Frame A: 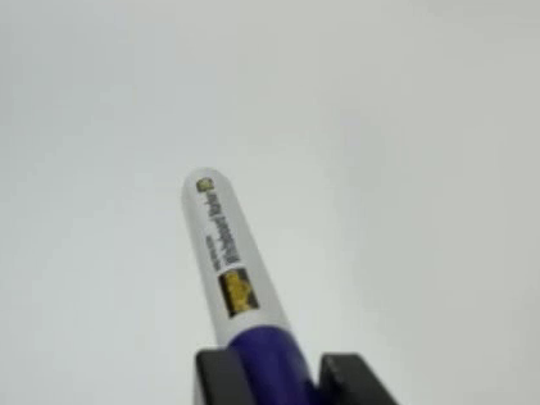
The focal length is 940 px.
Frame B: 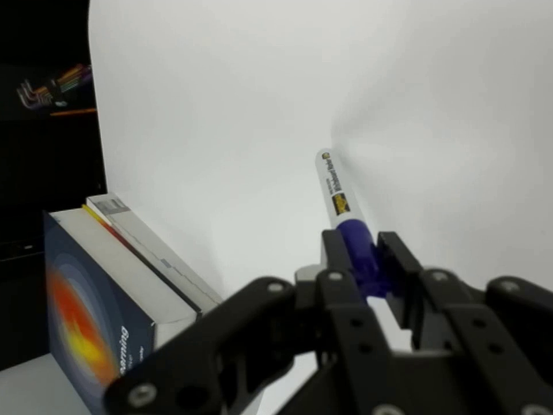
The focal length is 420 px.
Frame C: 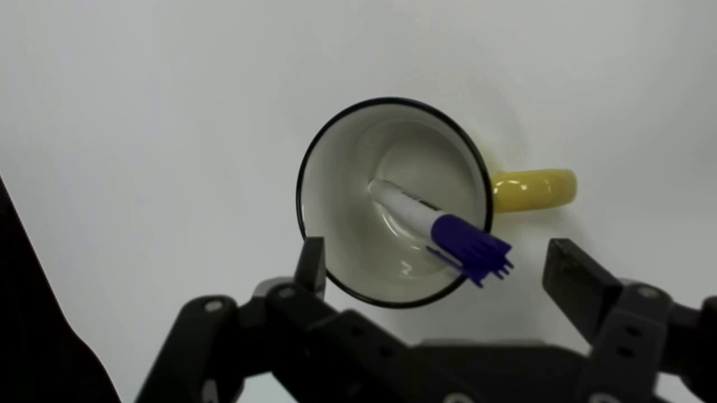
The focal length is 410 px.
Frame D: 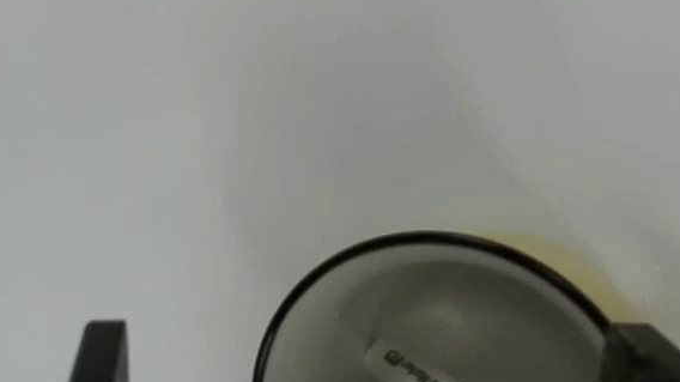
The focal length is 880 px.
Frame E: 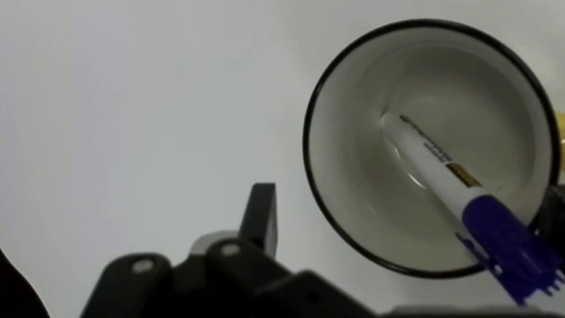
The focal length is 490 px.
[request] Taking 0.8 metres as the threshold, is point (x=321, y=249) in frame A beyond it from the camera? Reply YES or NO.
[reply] NO
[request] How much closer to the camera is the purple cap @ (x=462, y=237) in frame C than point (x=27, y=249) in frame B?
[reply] 0.562 metres
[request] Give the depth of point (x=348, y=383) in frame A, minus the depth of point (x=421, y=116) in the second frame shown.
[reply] -0.077 metres
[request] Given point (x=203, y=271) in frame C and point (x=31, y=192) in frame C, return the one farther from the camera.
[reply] point (x=31, y=192) in frame C
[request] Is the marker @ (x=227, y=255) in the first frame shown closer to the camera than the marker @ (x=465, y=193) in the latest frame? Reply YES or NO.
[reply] NO
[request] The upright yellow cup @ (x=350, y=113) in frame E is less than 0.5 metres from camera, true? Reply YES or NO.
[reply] YES
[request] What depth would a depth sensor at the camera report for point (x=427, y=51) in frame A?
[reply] 0.379 metres
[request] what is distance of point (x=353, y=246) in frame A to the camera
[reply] 0.403 metres
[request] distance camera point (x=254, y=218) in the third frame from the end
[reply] 0.334 metres
